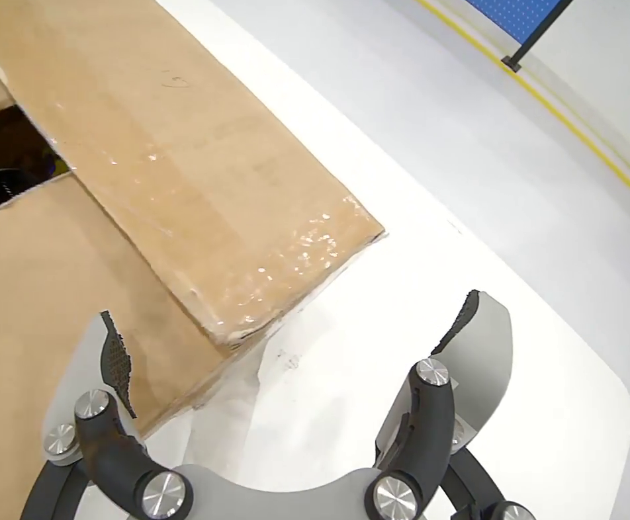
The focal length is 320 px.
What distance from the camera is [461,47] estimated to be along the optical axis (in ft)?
7.245

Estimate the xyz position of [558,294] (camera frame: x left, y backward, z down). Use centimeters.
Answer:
(-110.9, -152.1, 16.8)

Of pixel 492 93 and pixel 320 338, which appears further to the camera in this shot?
pixel 492 93

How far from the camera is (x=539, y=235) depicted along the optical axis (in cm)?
165.4

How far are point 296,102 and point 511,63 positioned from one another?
2.543 m

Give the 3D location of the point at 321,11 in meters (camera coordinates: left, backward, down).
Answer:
(-0.014, -1.853, -1.373)

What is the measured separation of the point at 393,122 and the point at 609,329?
4.761 ft

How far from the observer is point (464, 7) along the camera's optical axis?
2407mm

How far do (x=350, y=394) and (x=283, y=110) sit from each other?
0.371 m

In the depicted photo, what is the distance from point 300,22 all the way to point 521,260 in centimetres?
163.7

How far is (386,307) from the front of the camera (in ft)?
1.215

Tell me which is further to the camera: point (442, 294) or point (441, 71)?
point (441, 71)

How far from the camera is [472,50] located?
224.1 cm

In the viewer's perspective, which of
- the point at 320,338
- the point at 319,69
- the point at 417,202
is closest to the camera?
the point at 320,338

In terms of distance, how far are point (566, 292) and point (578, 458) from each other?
1.456 m

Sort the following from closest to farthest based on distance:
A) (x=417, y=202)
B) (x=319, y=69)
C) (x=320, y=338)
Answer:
(x=320, y=338) < (x=417, y=202) < (x=319, y=69)

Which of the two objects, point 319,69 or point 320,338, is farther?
point 319,69

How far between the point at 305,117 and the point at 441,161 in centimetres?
134.4

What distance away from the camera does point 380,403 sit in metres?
0.322

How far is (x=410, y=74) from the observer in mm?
1861

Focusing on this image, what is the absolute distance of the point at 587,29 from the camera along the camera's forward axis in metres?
1.974

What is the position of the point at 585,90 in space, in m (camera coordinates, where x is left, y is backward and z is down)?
(-1.723, -2.150, -1.084)

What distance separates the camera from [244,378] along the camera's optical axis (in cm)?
29.0
